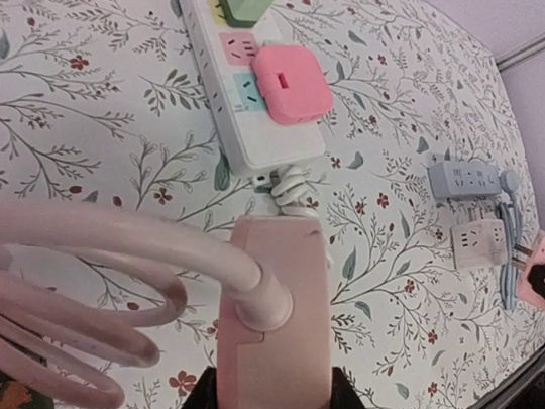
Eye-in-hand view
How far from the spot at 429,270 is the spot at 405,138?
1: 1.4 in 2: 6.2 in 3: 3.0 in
2
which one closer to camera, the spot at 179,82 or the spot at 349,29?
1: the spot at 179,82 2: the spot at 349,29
1
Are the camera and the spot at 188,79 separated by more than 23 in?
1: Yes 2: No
2
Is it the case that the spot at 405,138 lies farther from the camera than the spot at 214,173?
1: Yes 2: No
1
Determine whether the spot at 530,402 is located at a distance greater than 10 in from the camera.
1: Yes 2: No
1
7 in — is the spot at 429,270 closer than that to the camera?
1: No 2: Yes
1
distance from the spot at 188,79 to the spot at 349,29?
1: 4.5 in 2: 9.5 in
2
